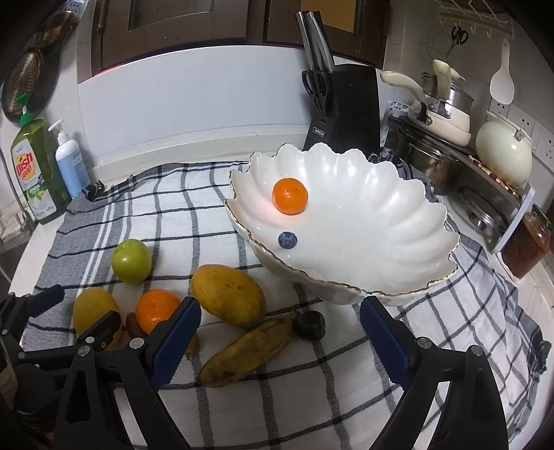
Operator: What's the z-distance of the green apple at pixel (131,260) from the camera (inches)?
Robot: Roughly 7.0 in from the viewpoint.
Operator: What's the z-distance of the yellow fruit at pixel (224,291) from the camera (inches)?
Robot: Roughly 6.6 in from the viewpoint.
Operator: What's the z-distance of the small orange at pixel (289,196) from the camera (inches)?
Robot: Roughly 10.4 in from the viewpoint.
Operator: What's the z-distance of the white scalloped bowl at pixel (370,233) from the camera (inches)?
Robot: Roughly 10.9 in from the viewpoint.
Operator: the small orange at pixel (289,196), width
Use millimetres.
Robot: About 46 mm across.
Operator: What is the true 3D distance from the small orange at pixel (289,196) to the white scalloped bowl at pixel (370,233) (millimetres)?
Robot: Just about 123 mm.
